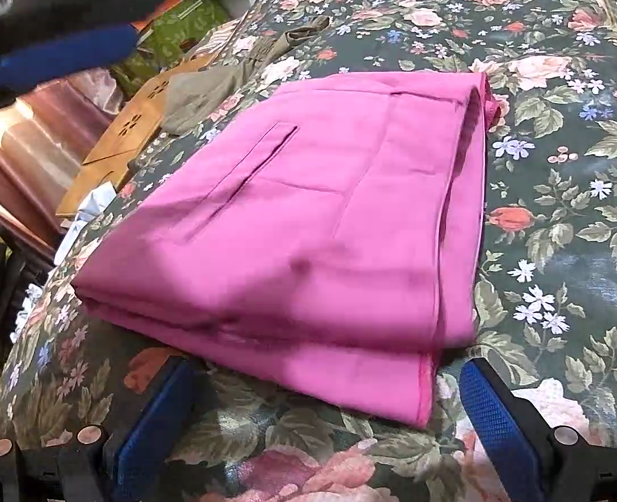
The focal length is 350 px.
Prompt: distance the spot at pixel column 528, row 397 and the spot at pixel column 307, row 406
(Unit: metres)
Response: 0.077 m

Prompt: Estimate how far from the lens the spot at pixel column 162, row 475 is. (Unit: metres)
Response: 0.091 m

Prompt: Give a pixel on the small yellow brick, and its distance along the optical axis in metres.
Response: no small yellow brick visible

